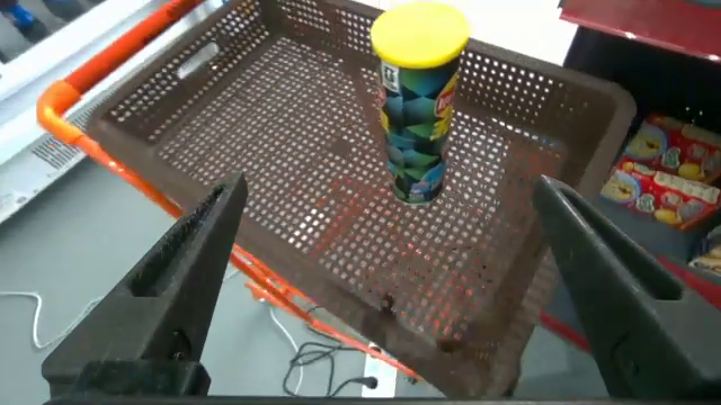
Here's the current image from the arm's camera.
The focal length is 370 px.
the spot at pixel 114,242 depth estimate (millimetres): 1210
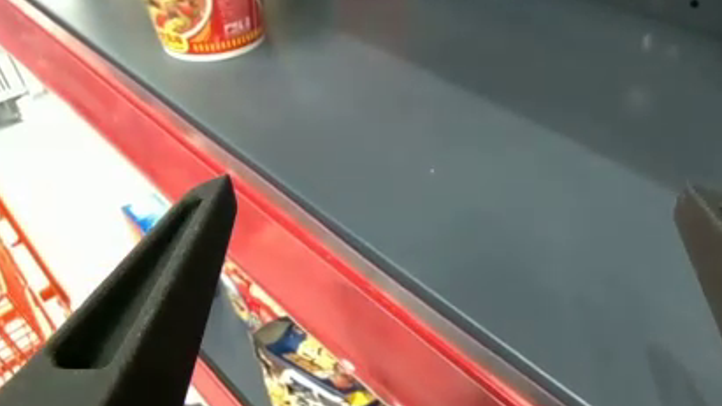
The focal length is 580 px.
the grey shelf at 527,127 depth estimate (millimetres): 253
